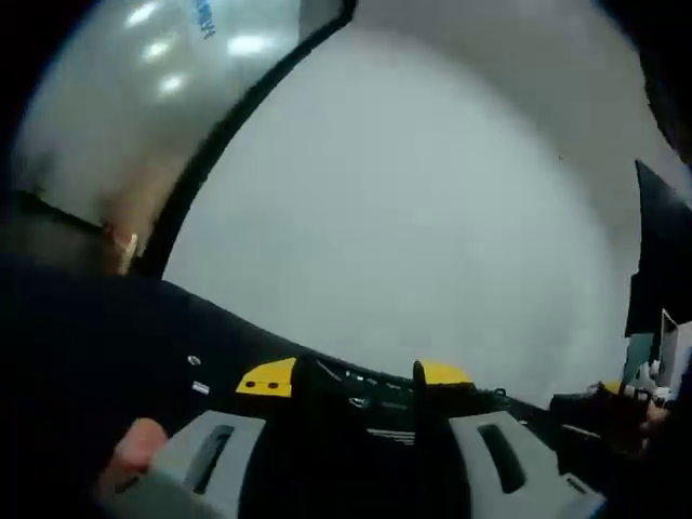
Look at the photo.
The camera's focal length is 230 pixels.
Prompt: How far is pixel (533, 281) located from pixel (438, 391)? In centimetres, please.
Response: Somewhere around 104.1 centimetres.

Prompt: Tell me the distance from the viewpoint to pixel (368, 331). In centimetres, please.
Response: Maybe 58.7 centimetres.

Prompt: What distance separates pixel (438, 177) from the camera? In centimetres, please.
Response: Roughly 71.0 centimetres from the viewpoint.

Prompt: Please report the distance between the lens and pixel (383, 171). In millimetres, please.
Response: Roughly 662 millimetres from the viewpoint.

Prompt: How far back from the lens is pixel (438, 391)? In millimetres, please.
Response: Depth: 75 millimetres.

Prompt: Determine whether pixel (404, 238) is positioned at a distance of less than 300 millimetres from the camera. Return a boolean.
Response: false

